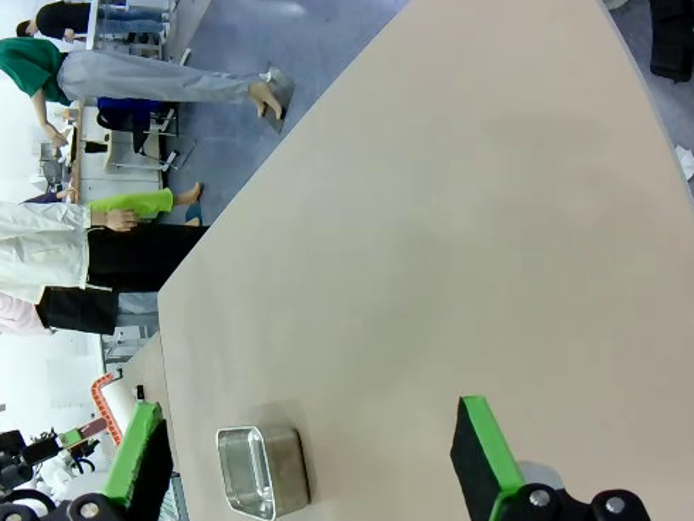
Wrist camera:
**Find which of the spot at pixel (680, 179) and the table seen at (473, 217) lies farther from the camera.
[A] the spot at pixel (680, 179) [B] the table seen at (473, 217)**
B

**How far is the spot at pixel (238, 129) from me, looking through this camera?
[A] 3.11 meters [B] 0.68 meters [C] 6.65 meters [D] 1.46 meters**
A

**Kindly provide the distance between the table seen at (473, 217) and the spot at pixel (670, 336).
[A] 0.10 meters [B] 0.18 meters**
B

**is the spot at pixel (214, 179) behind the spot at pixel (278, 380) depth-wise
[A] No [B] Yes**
B

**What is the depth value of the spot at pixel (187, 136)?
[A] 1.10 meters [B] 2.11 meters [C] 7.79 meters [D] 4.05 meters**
D

